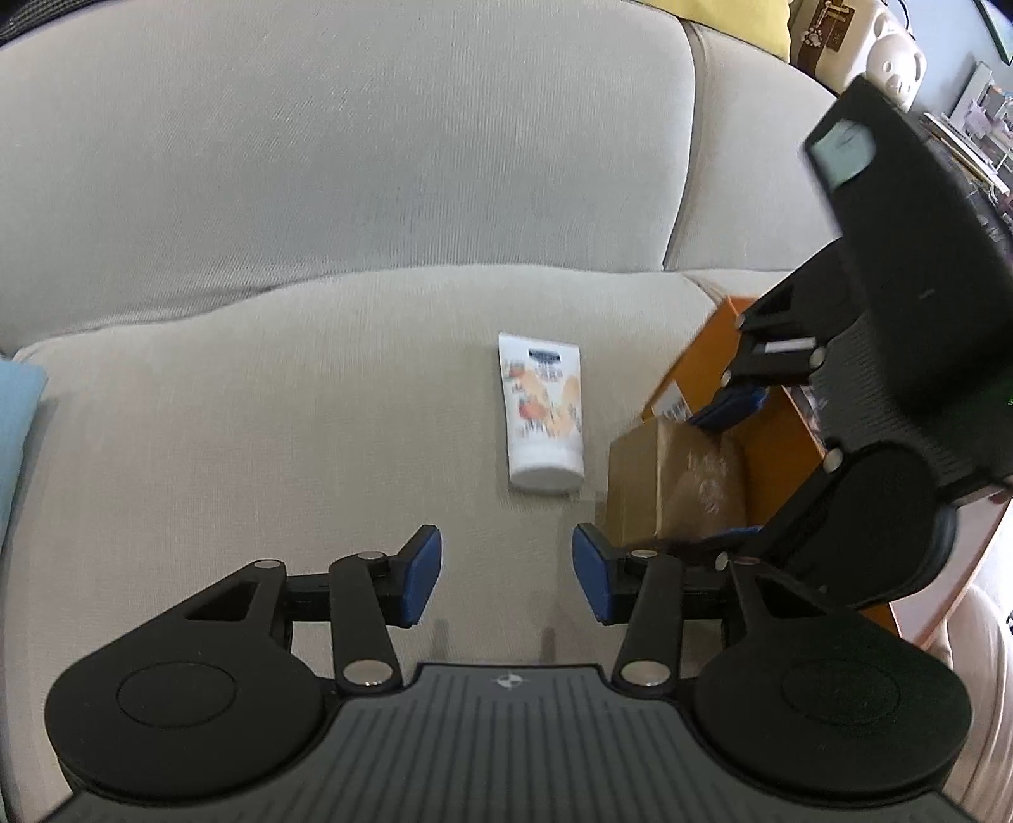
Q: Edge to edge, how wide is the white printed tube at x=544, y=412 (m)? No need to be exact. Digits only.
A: 0.04
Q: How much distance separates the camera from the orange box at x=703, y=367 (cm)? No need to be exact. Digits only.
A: 24
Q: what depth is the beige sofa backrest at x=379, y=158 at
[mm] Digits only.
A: 298
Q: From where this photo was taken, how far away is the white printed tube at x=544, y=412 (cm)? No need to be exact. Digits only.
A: 26
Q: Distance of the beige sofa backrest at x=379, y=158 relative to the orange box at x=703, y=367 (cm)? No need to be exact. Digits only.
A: 27
